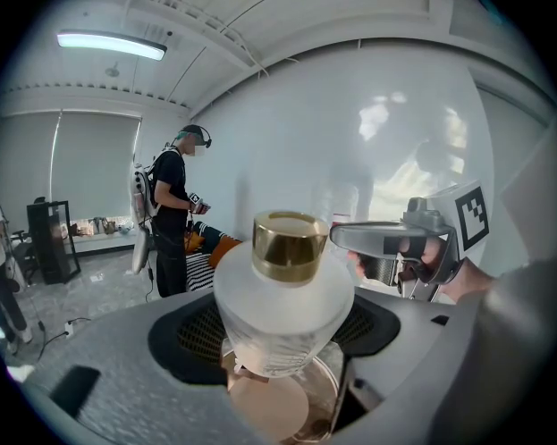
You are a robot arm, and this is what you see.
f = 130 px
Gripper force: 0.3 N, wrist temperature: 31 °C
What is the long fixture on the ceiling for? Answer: Lighting the room
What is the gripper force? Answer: The gripper force is 0.3 N.
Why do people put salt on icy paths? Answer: Salt lowers the freezing point of water, which helps the ice melt.
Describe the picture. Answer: A fisheye view shows a translucent bottle with a shiny lid held in a gripper, a hand holding a grey device with a black-and-white marker, and someone in dark clothes wearing a backpack in a white-walled room.
point 297,200 or point 198,257 nearer to camera Answer: point 297,200
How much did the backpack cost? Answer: I can't tell its price from the photo.
Estimate the distance between the camera and the standing person @ 174,216. Measure in millimeters. No need to be exact. Answer: around 849mm
